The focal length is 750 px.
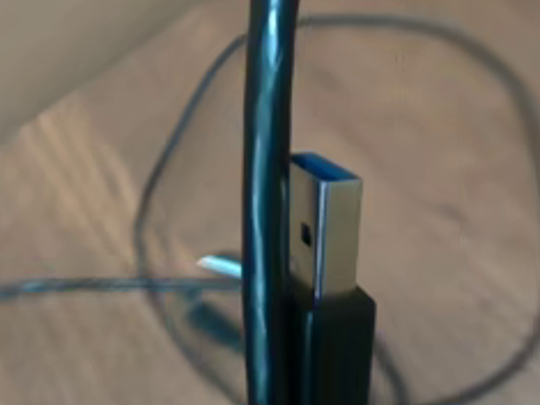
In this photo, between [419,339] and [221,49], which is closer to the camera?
[419,339]

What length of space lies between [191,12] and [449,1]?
0.154m

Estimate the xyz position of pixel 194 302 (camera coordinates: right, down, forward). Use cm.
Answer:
(-3.8, 5.1, 38.0)

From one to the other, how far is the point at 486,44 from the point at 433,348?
0.574 ft

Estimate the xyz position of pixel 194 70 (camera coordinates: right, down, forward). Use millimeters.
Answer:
(-43, -76, 449)

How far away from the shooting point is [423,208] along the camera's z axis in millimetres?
375

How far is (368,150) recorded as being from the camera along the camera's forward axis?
0.397 meters

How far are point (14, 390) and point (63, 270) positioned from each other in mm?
67

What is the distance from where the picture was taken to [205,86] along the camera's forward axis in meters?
0.441

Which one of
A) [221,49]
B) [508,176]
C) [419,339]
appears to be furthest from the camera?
[221,49]

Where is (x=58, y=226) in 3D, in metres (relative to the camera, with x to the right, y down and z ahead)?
(-0.116, 0.014, 0.419)

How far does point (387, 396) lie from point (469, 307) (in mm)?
58

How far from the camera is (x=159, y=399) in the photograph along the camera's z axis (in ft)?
1.181

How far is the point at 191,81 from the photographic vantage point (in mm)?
445

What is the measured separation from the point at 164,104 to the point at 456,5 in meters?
0.176

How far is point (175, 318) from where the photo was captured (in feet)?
1.239

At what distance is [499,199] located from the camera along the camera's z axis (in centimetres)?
36.8

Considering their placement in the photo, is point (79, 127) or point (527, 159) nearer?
point (527, 159)

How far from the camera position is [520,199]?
0.366m

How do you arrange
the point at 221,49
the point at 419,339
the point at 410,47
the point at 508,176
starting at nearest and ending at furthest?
1. the point at 419,339
2. the point at 508,176
3. the point at 410,47
4. the point at 221,49

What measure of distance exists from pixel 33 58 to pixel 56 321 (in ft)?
0.502

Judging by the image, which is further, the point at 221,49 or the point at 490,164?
the point at 221,49

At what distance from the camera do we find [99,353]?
378mm
